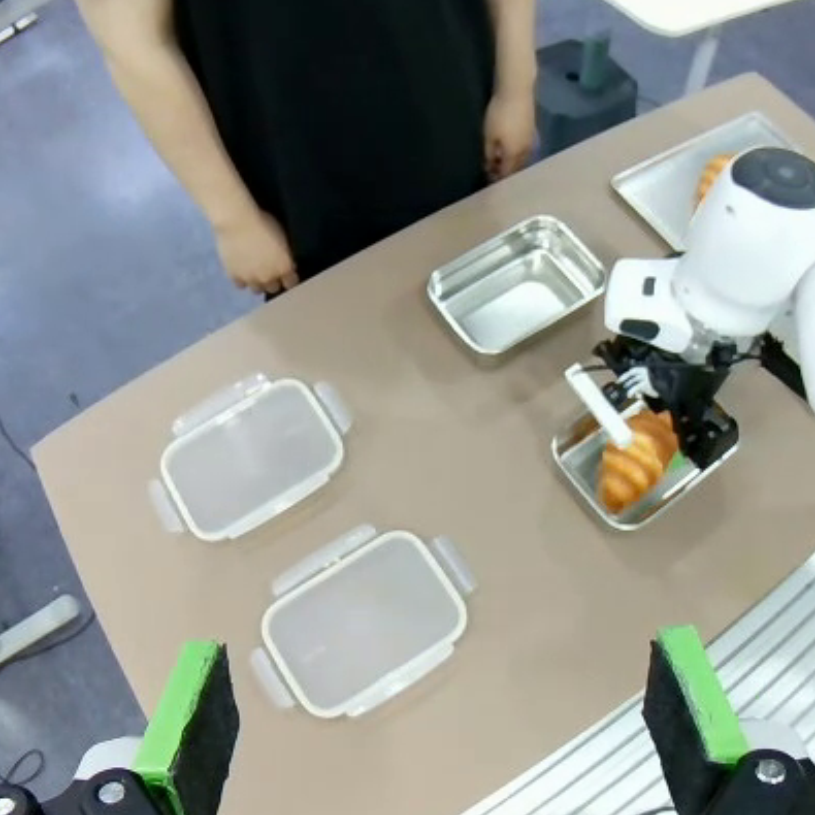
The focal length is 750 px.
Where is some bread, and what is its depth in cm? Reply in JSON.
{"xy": [632, 471], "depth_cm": 72.6}
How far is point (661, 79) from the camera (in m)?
2.24
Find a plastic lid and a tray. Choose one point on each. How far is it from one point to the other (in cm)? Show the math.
Plastic lid: at (269, 446), depth: about 79.4 cm
Tray: at (498, 296), depth: about 87.3 cm
Offset across the image: about 30.9 cm
Depth offset = 87.3 - 79.4 = 7.9 cm
Straight-line distance = sqrt(offset across the image^2 + depth offset^2) = sqrt(30.9^2 + 7.9^2) = 31.9 cm
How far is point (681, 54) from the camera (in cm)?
229.6
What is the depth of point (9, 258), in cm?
200.2
